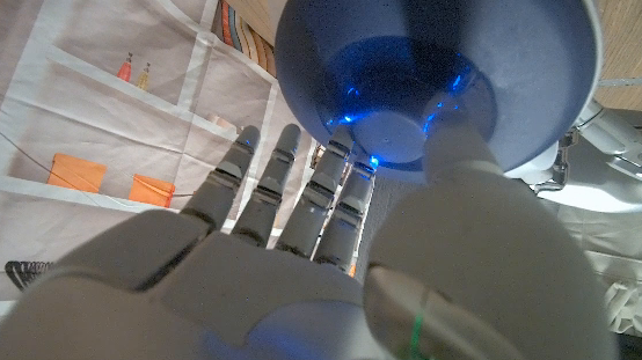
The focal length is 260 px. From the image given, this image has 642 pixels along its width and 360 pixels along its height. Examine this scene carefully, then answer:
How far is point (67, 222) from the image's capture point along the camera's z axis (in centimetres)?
33.7

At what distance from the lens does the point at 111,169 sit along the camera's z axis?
0.372m

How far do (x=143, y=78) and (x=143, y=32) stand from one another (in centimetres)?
6.4

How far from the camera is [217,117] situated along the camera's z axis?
0.490 meters

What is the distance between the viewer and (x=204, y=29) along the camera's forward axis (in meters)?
0.473

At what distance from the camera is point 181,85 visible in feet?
1.447

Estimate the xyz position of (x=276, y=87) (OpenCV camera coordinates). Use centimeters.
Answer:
(-10.4, -19.5, 59.5)

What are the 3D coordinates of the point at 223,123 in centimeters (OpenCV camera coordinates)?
(-19.2, -10.2, 50.1)

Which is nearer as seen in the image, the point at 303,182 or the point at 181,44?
the point at 181,44

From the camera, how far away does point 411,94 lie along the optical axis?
0.115 meters

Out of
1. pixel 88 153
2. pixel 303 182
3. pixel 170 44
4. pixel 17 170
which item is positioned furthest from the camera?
pixel 303 182

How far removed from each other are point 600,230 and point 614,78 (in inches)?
19.54

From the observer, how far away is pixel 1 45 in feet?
0.936

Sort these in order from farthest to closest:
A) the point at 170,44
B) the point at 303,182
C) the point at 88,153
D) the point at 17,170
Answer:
the point at 303,182 → the point at 170,44 → the point at 88,153 → the point at 17,170

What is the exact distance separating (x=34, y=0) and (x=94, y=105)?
119 mm

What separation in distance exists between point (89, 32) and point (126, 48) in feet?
0.142

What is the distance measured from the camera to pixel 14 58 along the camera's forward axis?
0.962ft

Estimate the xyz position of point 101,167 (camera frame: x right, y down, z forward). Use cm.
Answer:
(-31.9, -1.7, 36.2)

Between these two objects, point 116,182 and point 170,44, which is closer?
point 116,182

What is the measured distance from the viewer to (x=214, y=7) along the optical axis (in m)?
0.494

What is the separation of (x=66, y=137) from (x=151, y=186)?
0.119m

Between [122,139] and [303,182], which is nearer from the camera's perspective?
[122,139]

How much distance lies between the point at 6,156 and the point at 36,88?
84 mm
